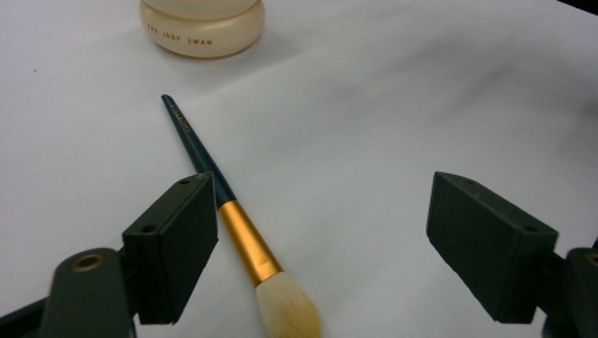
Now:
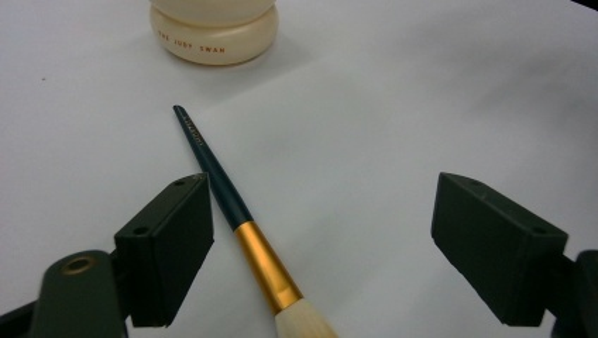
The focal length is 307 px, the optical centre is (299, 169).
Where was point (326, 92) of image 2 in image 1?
[311, 83]
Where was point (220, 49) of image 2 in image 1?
[208, 42]
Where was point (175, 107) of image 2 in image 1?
[163, 96]
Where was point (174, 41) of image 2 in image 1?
[162, 34]
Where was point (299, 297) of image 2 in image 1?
[279, 270]
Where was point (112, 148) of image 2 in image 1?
[102, 136]
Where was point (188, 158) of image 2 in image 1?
[176, 145]
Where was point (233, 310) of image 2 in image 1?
[217, 284]
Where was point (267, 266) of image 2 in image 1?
[249, 243]
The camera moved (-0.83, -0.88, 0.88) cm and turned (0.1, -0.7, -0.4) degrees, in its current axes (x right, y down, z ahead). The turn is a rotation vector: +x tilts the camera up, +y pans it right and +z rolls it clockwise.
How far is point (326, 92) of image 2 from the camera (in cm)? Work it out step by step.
Same point in image 1: (311, 83)
Lens distortion: small
With the camera's turn undone = (311, 83) rotated by (-0.1, 0.7, 0.4) degrees = (315, 84)
Disparity in x = 315 - 326 = -11 px
Pixels from centre = 315 - 299 = 16 px
Depth = (focal length · move right - pixels from centre · move ahead) / disparity = (307 · (-0.83) - 16 · 0.88) / (-11) = (-254.81 - 14.08) / (-11) = -268.89 / (-11) = 24.4 cm
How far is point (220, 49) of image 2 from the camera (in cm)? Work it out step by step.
Same point in image 1: (208, 42)
Lens distortion: small
With the camera's turn undone = (208, 42) rotated by (-0.1, 0.7, 0.4) degrees = (213, 42)
Disparity in x = 213 - 220 = -7 px, too small to triangulate
Estimated depth ≈ 22.5 cm
